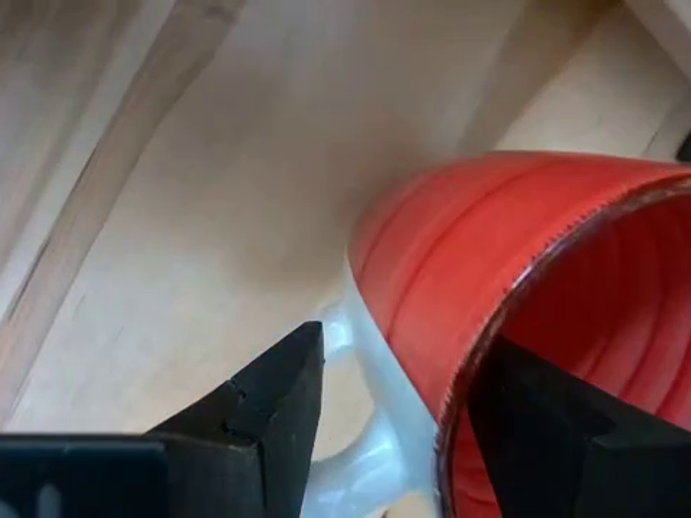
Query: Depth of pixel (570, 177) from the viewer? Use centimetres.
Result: 8.9
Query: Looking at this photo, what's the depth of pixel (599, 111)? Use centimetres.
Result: 18.0
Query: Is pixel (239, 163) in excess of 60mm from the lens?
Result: yes
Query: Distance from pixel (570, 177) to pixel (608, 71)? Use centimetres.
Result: 11.8
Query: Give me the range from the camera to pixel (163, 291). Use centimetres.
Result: 15.8
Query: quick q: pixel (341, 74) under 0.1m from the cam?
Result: no
